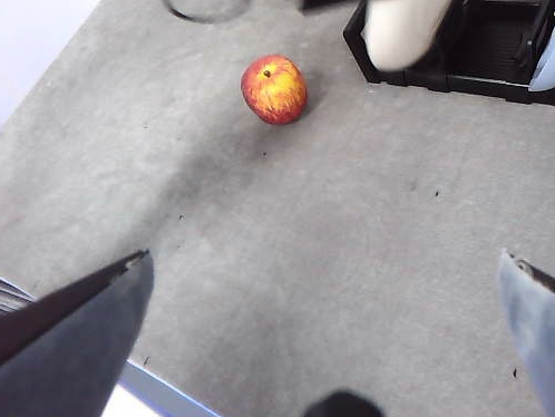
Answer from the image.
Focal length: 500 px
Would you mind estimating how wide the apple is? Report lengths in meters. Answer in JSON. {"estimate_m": 0.079}
